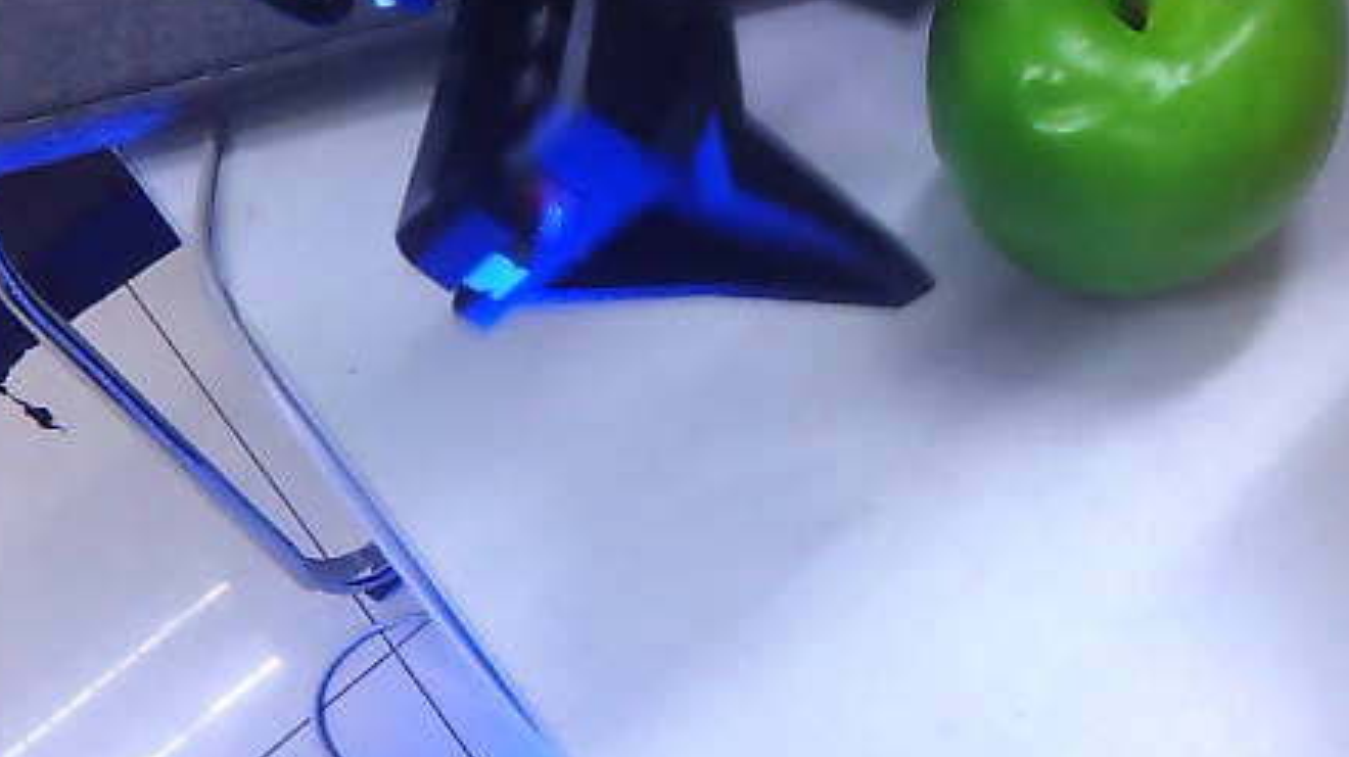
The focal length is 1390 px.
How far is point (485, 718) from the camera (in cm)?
111.8
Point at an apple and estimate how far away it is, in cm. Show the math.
Position in the image: (1138, 78)
Endpoints: (927, 75), (1347, 75)
Size in pixels = 1347 - 927 = 420 px
Real size ≈ 7.6 cm
Depth = focal length × real size / size in pixels = 1390 × 7.6 / 420 = 25.2 cm
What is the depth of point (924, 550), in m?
0.290
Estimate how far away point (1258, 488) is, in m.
0.281
